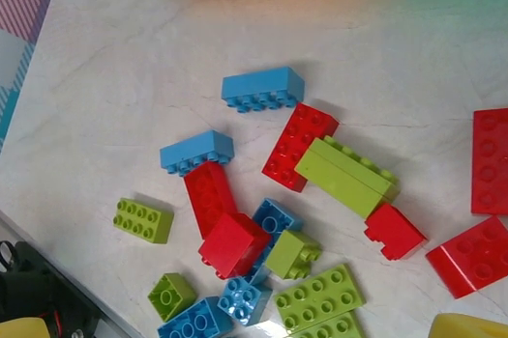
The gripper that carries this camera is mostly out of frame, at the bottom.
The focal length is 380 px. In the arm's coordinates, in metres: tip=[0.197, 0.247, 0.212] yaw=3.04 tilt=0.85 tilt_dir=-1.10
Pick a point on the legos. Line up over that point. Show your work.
Legos: pixel (236, 244)
Where the gripper would land: (394, 296)
Offset right in the image ≈ -0.092 m
Offset up in the image ≈ 0.038 m
Image right, in the arm's axes = (cos(yaw), sin(yaw)) = (cos(3.04), sin(3.04)) = (-0.995, 0.101)
Image up, in the arm's axes = (-sin(yaw), cos(yaw)) = (-0.101, -0.995)
Move = offset right · image right + offset up · image up = -0.092 · (-0.995, 0.101) + 0.038 · (-0.101, -0.995) = (0.088, -0.047) m
Target = tip + move = (0.197, 0.247) + (0.088, -0.047) = (0.285, 0.200) m
Distance to move = √(0.088² + (-0.047)²) = 0.100 m
Lined up already (within 0.02 m)? 0.100 ≥ 0.02, so no
